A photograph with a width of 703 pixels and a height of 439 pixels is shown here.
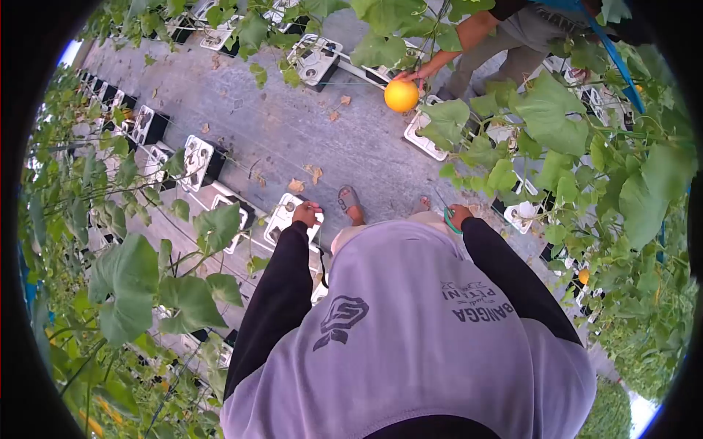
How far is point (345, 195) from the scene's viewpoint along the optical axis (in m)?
1.329

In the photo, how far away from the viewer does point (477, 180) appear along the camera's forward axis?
92.6 cm

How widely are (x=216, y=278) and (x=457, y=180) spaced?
1090 mm

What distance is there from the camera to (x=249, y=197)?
53.50 inches

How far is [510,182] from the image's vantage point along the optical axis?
579 millimetres

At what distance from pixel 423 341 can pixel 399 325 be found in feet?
0.107

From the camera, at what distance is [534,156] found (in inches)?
19.57

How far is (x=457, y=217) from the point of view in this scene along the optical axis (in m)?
0.650

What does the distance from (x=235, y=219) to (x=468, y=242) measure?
70.6 centimetres

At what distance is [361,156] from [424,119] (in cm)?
46.6

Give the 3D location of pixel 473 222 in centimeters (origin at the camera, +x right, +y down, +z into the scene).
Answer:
(28.2, -1.5, 52.4)

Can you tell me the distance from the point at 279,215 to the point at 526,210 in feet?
5.077

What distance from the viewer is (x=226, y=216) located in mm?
624

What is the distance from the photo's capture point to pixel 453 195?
1.416m

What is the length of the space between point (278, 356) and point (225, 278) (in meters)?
0.533

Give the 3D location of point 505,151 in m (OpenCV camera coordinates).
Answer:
(0.468, -0.253, 0.600)

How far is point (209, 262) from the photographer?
4.858ft

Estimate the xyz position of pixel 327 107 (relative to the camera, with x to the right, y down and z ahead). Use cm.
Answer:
(-21.7, -75.1, 123.8)
